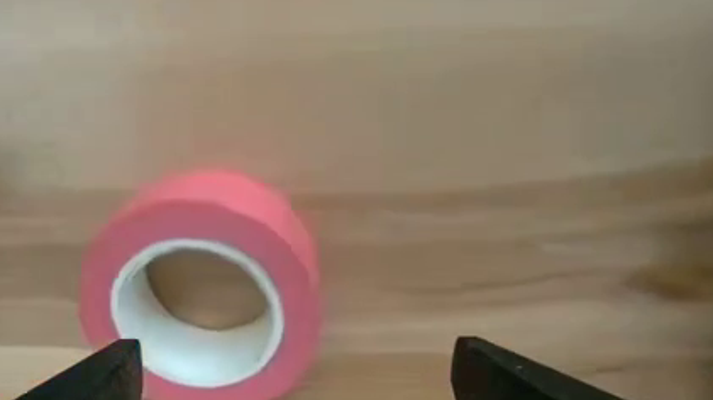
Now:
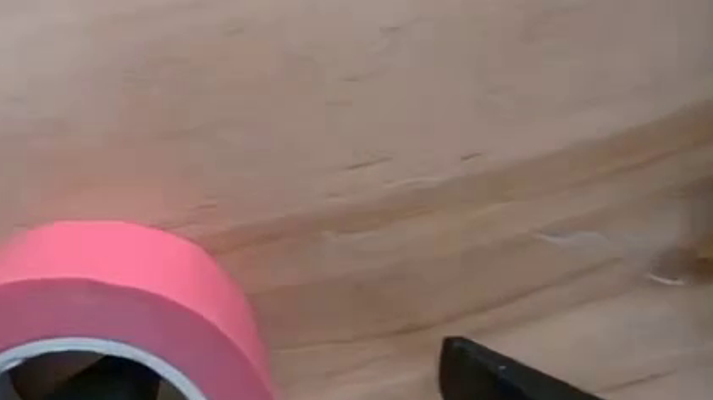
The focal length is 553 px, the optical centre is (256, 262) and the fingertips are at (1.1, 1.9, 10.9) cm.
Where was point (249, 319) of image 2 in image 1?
[315, 256]
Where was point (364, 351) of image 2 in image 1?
[389, 301]
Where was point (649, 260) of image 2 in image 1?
[624, 276]
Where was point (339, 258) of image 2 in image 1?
[385, 230]
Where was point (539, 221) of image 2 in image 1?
[541, 230]
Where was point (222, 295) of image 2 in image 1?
[301, 236]
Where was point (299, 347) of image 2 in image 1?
[342, 287]
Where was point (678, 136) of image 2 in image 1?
[662, 186]
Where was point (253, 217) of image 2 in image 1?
[330, 189]
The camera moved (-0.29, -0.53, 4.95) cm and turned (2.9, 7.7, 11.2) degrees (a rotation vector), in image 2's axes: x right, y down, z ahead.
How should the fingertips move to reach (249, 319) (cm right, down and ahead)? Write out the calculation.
Match in image 1: (315, 256)
Lens distortion: small
Corrected for the turn = (315, 256) rotated by (-2.9, -7.7, -11.2) degrees = (241, 280)
Parallax in y = 280 − 319 = -39 px
Pixels from centre = 280 − 262 = 18 px
Depth = (focal length × move down − pixels from centre × move ahead) ÷ parallax = (553 × (-0.53) − 18 × 4.95) ÷ (-39) = (-293.09 − 89.1) ÷ (-39) = -382.19 ÷ (-39) = 9.8 cm
Right of the camera = (x − centre x) × depth ÷ focal length = (249 − 256) × 9.8 ÷ 553 = -0.1 cm
Down from the camera = (y − centre y) × depth ÷ focal length = (319 − 262) × 9.8 ÷ 553 = 1.0 cm
From the fingertips = (right, down, depth) − fingertips = (-0.1, 1.0, 9.8) − (1.1, 1.9, 10.9) = (-1.2, -0.9, -1.1) cm
Would closing now pinch that exact spot? maybe
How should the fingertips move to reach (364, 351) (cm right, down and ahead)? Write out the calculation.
Match in image 1: (389, 301)
Lens distortion: small
Corrected for the turn = (389, 301) rotated by (-2.9, -7.7, -11.2) degrees = (321, 309)
Parallax in x = 321 − 364 = -43 px
Pixels from centre = 321 − 256 = 65 px
Depth = (focal length × move right − pixels from centre × move ahead) ÷ parallax = (553 × (-0.29) − 65 × 4.95) ÷ (-43) = (-160.37 − 321.75) ÷ (-43) = -482.12 ÷ (-43) = 11.2 cm
Right of the camera = (x − centre x) × depth ÷ focal length = (364 − 256) × 11.2 ÷ 553 = 2.2 cm
Down from the camera = (y − centre y) × depth ÷ focal length = (351 − 262) × 11.2 ÷ 553 = 1.8 cm
From the fingertips = (right, down, depth) − fingertips = (2.2, 1.8, 11.2) − (1.1, 1.9, 10.9) = (1.1, -0.1, 0.3) cm
Would closing now pinch that exact spot? yes
